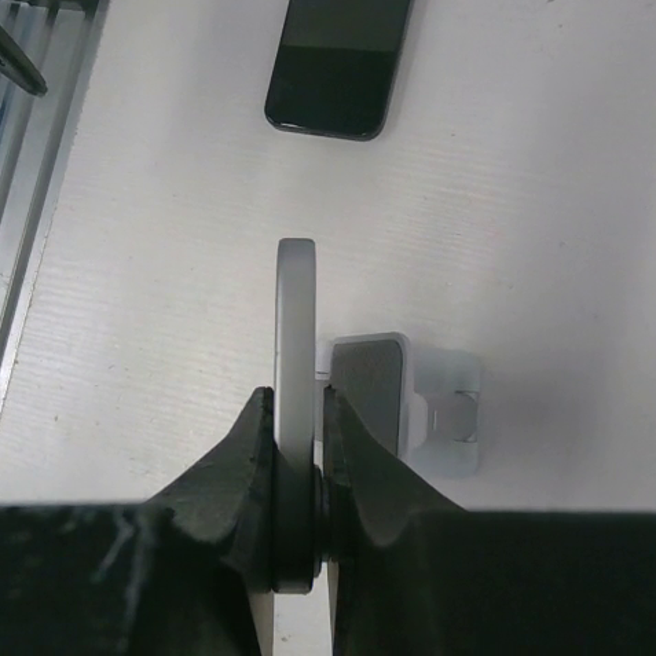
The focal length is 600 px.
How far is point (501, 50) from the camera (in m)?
0.324
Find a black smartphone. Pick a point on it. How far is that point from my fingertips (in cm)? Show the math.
Where the fingertips would meet: pixel (303, 402), depth ≈ 14.9 cm
Black smartphone: pixel (343, 40), depth ≈ 33.9 cm
Ahead = object depth - fingertip depth = 33.9 - 14.9 = 19.0 cm
Right of the fingertips ≈ 2.1 cm
Down from the fingertips ≈ -18.4 cm
Total distance = √(ahead² + right² + down²) = √(19.0² + 2.1² + (-18.4)²) = 26.5 cm
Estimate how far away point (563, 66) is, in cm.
31.5
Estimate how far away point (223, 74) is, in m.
0.362
